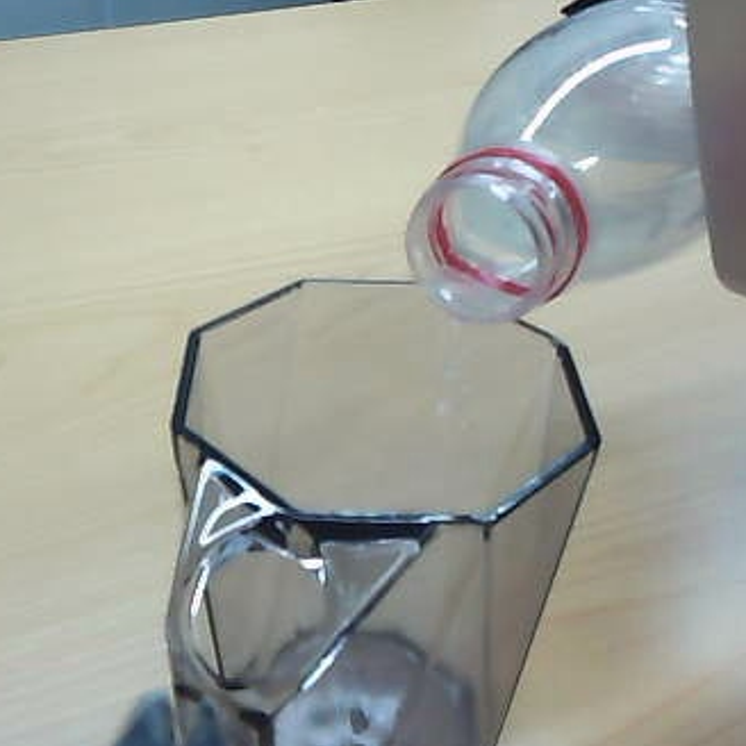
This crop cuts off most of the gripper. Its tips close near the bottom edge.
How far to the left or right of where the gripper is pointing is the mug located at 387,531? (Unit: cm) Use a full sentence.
Seen from the wrist camera, the mug located at 387,531 is offset from the fingertips by 2.5 cm to the right.
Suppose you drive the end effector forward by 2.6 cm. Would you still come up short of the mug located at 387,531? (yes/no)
Yes
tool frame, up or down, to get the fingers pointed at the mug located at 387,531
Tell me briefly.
Move down.
